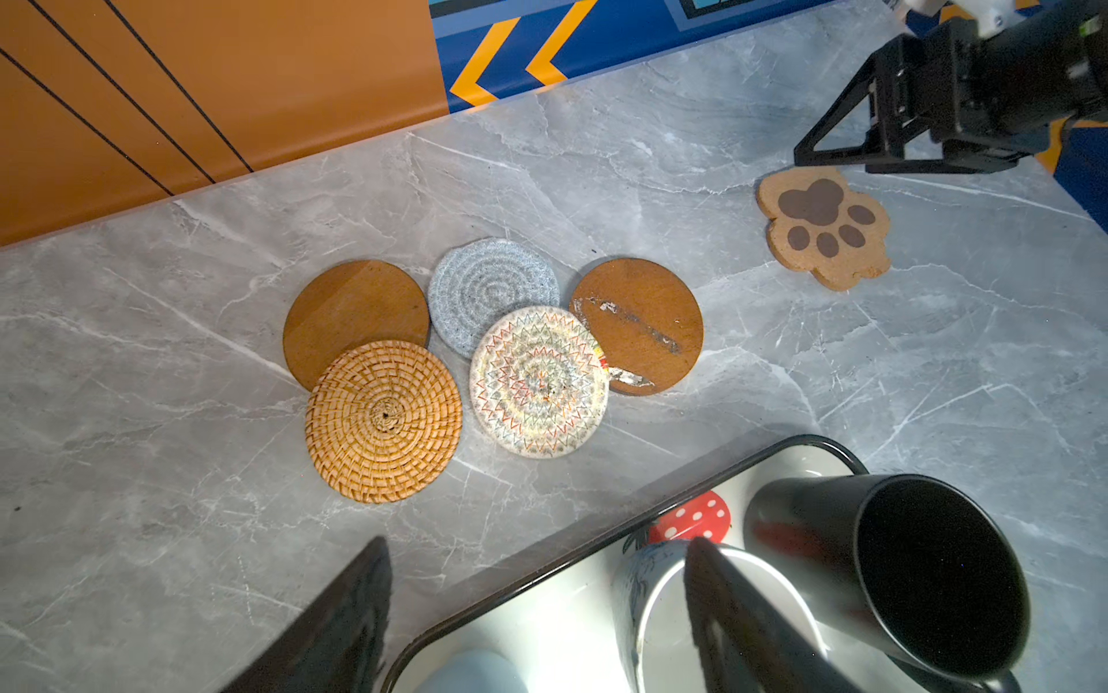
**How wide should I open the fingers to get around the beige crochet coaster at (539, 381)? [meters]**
0.109 meters

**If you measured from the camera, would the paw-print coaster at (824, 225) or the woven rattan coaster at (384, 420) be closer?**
The woven rattan coaster

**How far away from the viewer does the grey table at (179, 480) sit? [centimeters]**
27.0 centimeters

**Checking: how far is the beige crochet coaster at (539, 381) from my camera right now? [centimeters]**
30.1 centimeters

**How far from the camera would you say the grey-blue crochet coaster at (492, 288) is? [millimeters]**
325 millimeters

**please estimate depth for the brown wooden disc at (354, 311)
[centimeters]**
30.8 centimeters

